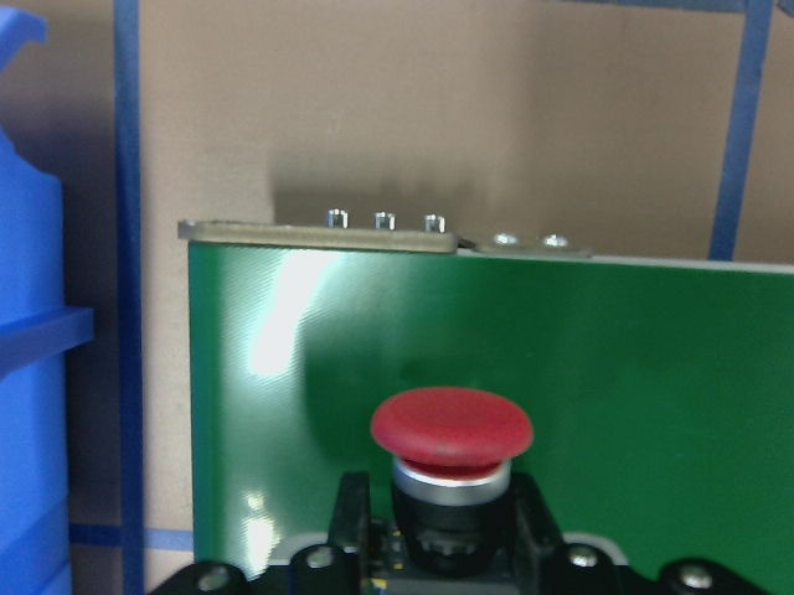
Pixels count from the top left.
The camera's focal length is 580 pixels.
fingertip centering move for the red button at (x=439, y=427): left by 3 millimeters, then up by 29 millimeters
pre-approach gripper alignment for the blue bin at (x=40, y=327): left by 140 millimeters, then up by 42 millimeters
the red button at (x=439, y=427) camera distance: 140 millimeters
